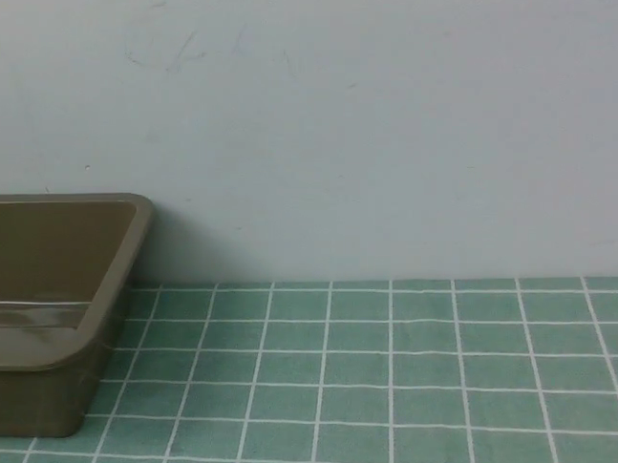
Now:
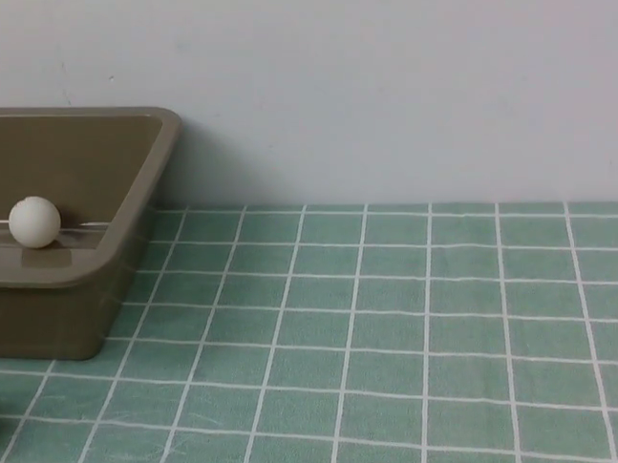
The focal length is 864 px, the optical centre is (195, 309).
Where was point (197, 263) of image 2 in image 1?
[171, 341]
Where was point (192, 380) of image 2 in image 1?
[169, 455]
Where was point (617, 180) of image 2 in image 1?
[563, 257]
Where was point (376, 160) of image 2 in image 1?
[339, 240]
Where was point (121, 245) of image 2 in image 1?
[101, 328]
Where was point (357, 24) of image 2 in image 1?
[317, 117]
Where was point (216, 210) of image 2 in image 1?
[188, 288]
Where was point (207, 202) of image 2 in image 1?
[181, 281]
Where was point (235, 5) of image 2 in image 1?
[204, 100]
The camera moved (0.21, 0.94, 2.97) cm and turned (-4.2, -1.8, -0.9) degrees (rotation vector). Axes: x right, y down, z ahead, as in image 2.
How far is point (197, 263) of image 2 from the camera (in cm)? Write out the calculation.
Same point in image 1: (171, 341)
Lens distortion: small
Corrected for the turn = (171, 341) rotated by (4.2, 1.8, 0.9) degrees = (198, 277)
Disparity in y = 277 - 263 = 14 px
Pixels from centre = 277 - 309 = -32 px
Depth = (focal length × move down - pixels from centre × move ahead) / disparity = (864 × 0.94 - (-32) × 2.97) / 14 = (812.16 - (-95.04)) / 14 = 907.2 / 14 = 64.8 cm
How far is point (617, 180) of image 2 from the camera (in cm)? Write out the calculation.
Same point in image 1: (563, 257)
Lens distortion: small
Corrected for the turn = (563, 257) rotated by (4.2, 1.8, 0.9) degrees = (600, 198)
Disparity in y = 198 - 180 = 18 px
Pixels from centre = 198 - 309 = -111 px
Depth = (focal length × move down - pixels from centre × move ahead) / disparity = (864 × 0.94 - (-111) × 2.97) / 18 = (812.16 - (-329.67)) / 18 = 1141.83 / 18 = 63.4 cm
